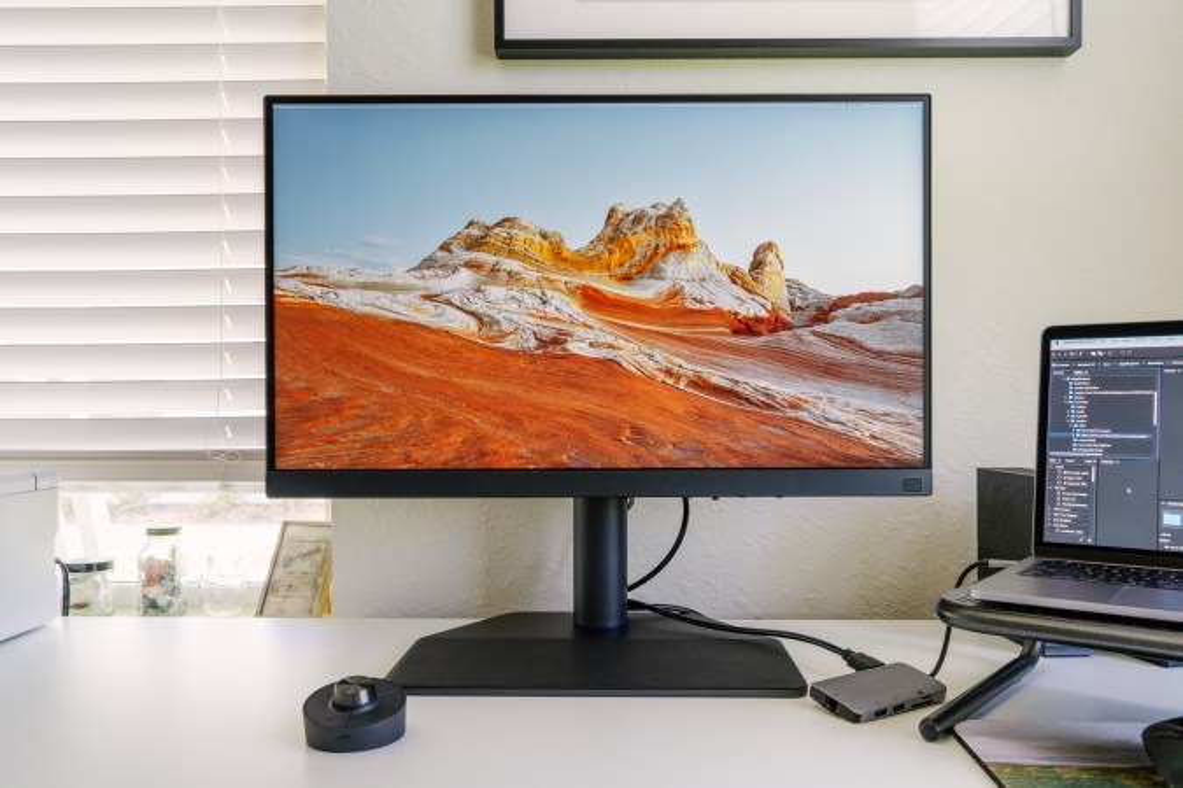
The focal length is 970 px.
the monitor stand at (595,641) depth = 91 centimeters.
the glass bottle at (162,575) real width = 5 centimeters.
farther from lens, the glass bottle at (162,575) or the computer monitor at (598,331) = The glass bottle.
the computer monitor at (598,331) - width = 61 centimeters.
true length of the glass bottle at (162,575) = 10 centimeters.
